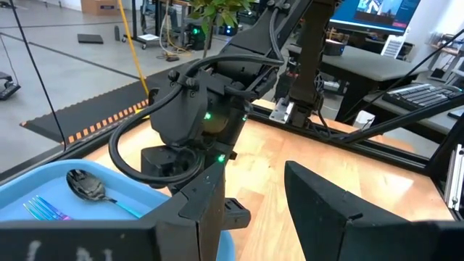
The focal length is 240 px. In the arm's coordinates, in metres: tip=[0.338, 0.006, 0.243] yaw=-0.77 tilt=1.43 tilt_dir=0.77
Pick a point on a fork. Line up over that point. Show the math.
Fork: at (39, 207)
Where the gripper would land: below the picture
Gap right in the picture ≈ -0.259 m
Gap up in the picture ≈ 0.162 m
Picture right, in the arm's axes = (cos(yaw), sin(yaw)) = (cos(-0.77), sin(-0.77)) = (0.718, -0.696)
Picture up, in the arm's axes = (-sin(yaw), cos(yaw)) = (0.696, 0.718)
Move = gap right × picture right + gap up × picture up = -0.259 × (0.718, -0.696) + 0.162 × (0.696, 0.718) = (-0.073, 0.297) m
New position = tip + move = (0.338, 0.006) + (-0.073, 0.297) = (0.265, 0.303) m
Length of the move = √((-0.073)² + 0.297²) = 0.306 m
Lined up already (within 0.02 m)? 0.306 ≥ 0.02, so no
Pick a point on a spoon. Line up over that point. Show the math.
Spoon: at (85, 185)
Where the gripper would land: below the picture
Gap right in the picture ≈ -0.216 m
Gap up in the picture ≈ 0.207 m
Picture right, in the arm's axes = (cos(yaw), sin(yaw)) = (cos(-0.77), sin(-0.77)) = (0.718, -0.696)
Picture up, in the arm's axes = (-sin(yaw), cos(yaw)) = (0.696, 0.718)
Move = gap right × picture right + gap up × picture up = -0.216 × (0.718, -0.696) + 0.207 × (0.696, 0.718) = (-0.011, 0.299) m
New position = tip + move = (0.338, 0.006) + (-0.011, 0.299) = (0.327, 0.305) m
Length of the move = √((-0.011)² + 0.299²) = 0.299 m
Lined up already (within 0.02 m)? 0.299 ≥ 0.02, so no
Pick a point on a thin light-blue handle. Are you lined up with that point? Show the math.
Thin light-blue handle: at (125, 207)
Where the gripper would land: below the picture
Gap right in the picture ≈ -0.143 m
Gap up in the picture ≈ 0.182 m
Picture right, in the arm's axes = (cos(yaw), sin(yaw)) = (cos(-0.77), sin(-0.77)) = (0.718, -0.696)
Picture up, in the arm's axes = (-sin(yaw), cos(yaw)) = (0.696, 0.718)
Move = gap right × picture right + gap up × picture up = -0.143 × (0.718, -0.696) + 0.182 × (0.696, 0.718) = (0.024, 0.230) m
New position = tip + move = (0.338, 0.006) + (0.024, 0.230) = (0.362, 0.236) m
Length of the move = √(0.024² + 0.230²) = 0.231 m
Lined up (within 0.02 m)? 0.231 ≥ 0.02, so no
